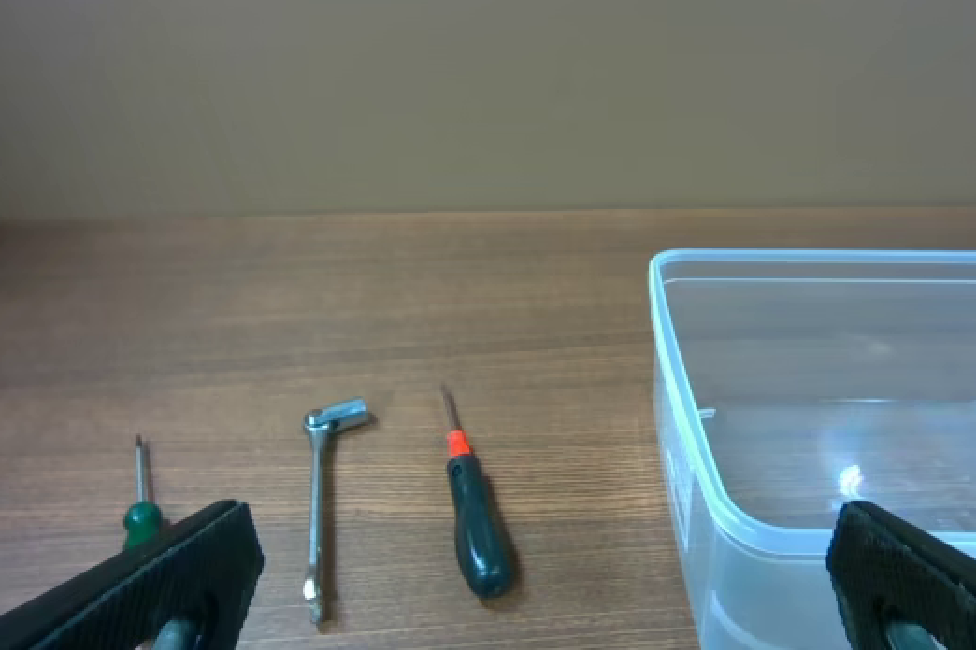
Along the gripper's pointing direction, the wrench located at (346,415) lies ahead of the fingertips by 21.9 centimeters.
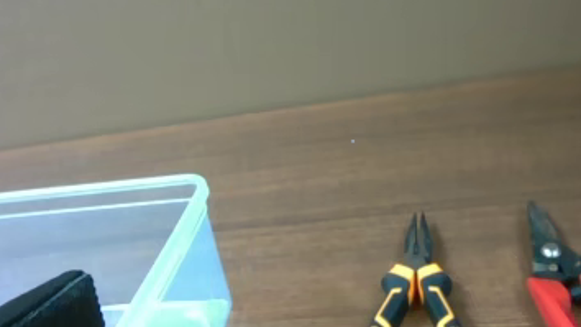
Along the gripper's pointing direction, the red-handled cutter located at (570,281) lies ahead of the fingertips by 17.4 centimeters.
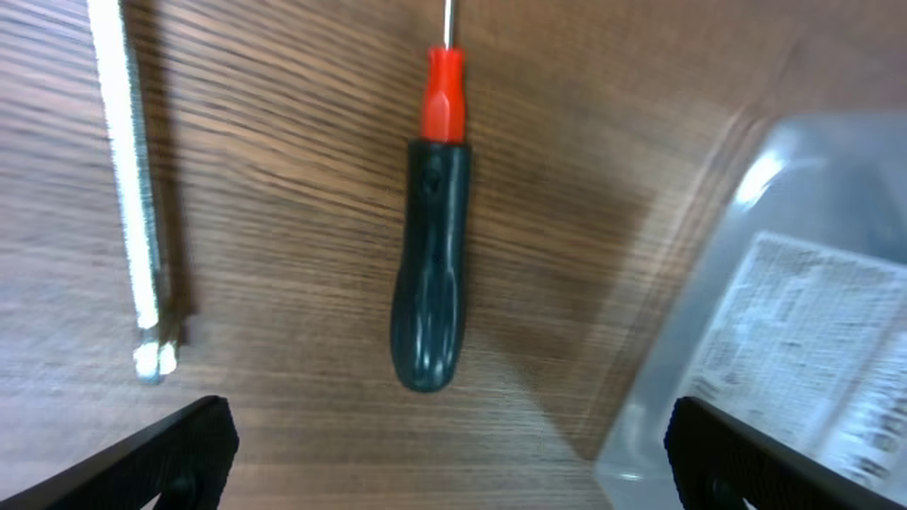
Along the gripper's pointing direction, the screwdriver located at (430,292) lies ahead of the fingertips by 4.3 centimeters.
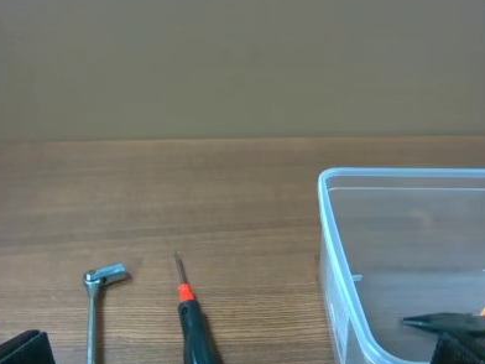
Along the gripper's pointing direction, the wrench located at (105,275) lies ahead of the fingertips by 21.6 centimeters.
